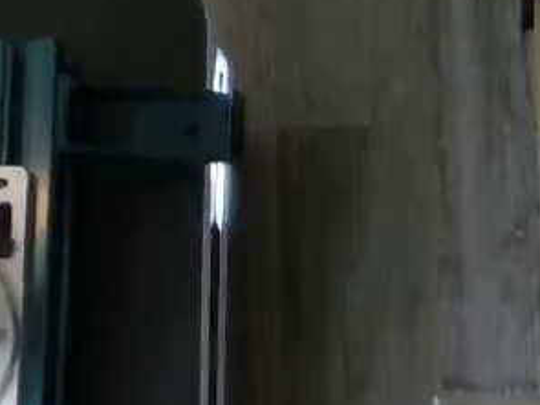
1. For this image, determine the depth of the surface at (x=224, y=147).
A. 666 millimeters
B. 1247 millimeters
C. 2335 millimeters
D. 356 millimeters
A. 666 millimeters
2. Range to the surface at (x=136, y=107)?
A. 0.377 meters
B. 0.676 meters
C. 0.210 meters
B. 0.676 meters
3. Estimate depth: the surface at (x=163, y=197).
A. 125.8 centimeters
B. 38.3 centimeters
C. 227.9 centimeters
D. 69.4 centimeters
D. 69.4 centimeters
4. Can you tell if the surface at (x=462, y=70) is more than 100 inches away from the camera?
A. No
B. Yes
A. No
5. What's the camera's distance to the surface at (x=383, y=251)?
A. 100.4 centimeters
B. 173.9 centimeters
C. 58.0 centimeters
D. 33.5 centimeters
A. 100.4 centimeters
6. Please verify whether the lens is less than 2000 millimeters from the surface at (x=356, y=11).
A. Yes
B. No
A. Yes
